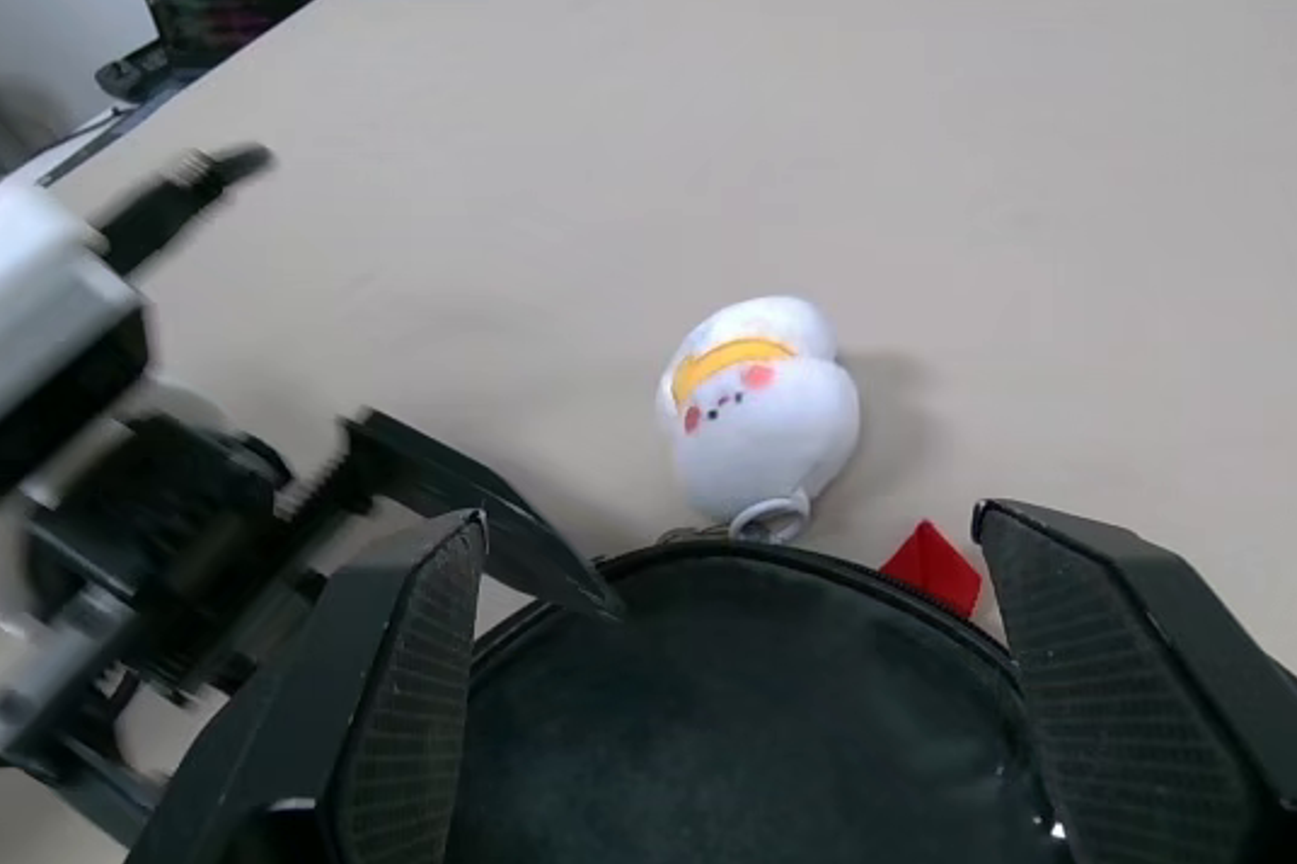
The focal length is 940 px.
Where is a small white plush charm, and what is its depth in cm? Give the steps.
Position in the image: (758, 402)
Endpoints: (676, 459), (853, 382)
Size in the image = √((853 − 676)² + (459 − 382)²) = 193 px
Physical size ≈ 5.4 cm
Distance from the camera = focal length × physical size / size in the image = 940 × 5.4 / 193 = 26.3 cm
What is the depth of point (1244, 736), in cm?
6.2
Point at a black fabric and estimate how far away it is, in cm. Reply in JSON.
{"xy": [753, 807], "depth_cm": 20.1}
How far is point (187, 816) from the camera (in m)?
0.06
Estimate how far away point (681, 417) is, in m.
0.27
